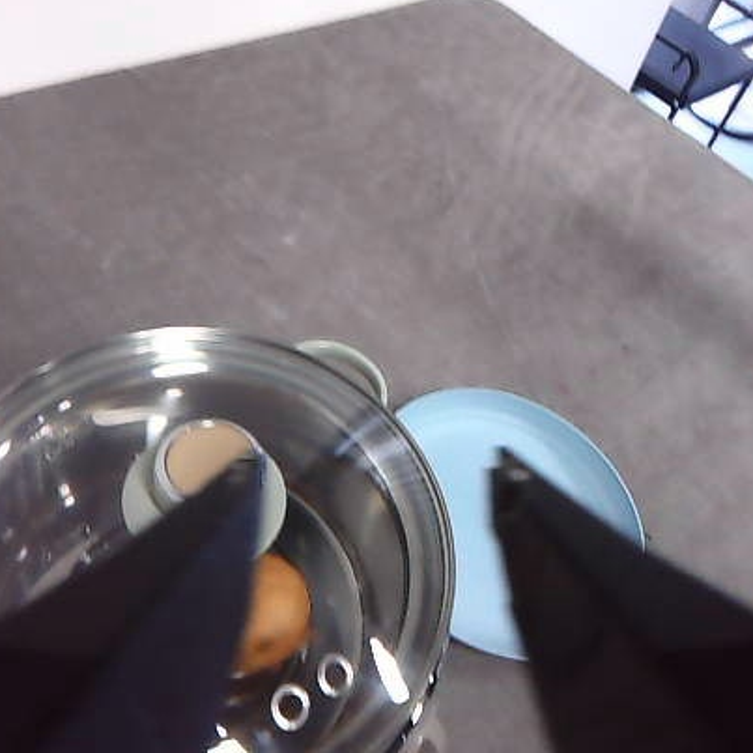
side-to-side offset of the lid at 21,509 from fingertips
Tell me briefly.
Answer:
Something like 17.2 cm to the left.
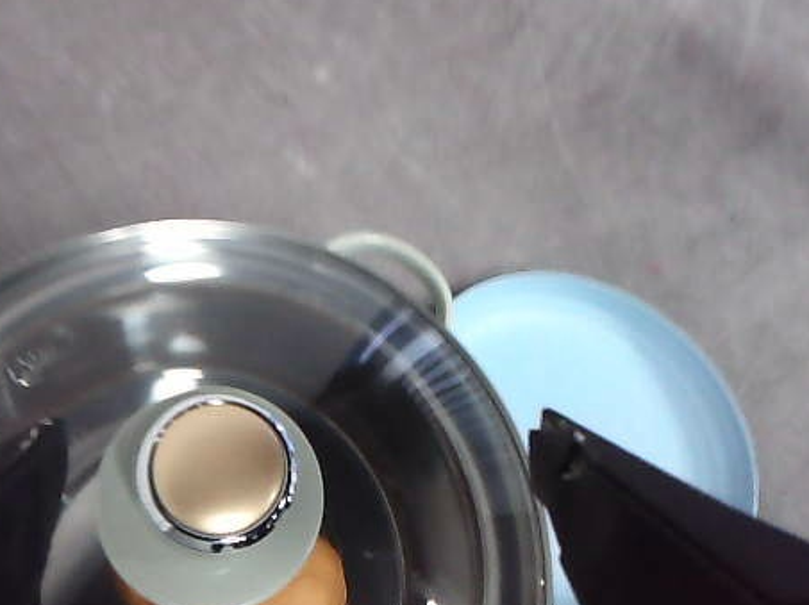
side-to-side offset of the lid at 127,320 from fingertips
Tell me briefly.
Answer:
Something like 7.2 cm to the left.
